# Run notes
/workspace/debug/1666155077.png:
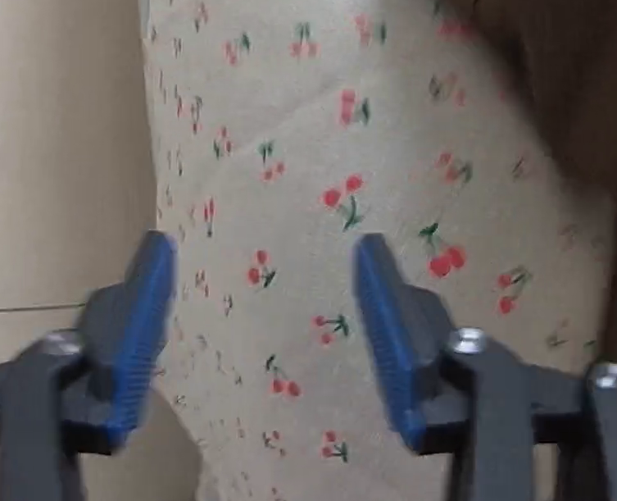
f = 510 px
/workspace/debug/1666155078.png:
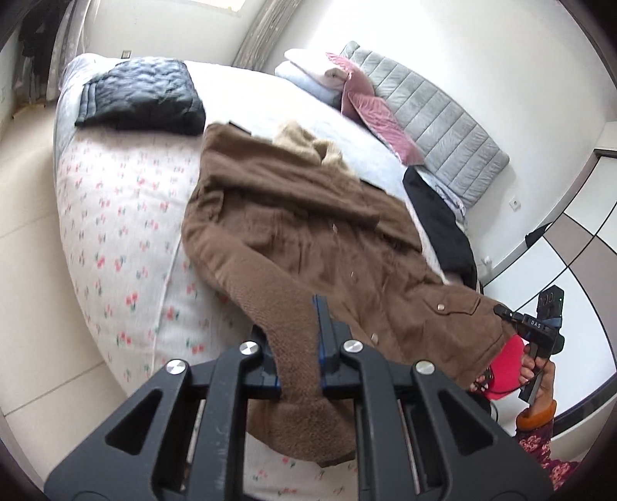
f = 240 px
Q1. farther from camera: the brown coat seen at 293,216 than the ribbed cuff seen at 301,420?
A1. Yes

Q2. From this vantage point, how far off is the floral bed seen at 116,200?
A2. 23.0 cm

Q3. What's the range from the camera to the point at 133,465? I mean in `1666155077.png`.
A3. 58.1 cm

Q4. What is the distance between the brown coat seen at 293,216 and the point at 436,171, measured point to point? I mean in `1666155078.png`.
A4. 163.7 cm

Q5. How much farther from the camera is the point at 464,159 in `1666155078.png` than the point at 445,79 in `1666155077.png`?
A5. 121.8 cm

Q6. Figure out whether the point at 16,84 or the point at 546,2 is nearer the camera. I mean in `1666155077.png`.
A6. The point at 546,2

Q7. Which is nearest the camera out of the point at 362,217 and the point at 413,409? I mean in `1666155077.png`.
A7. The point at 413,409

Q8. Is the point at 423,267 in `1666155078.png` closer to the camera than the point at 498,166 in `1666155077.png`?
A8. No

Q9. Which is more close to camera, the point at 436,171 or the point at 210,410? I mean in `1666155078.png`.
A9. The point at 210,410

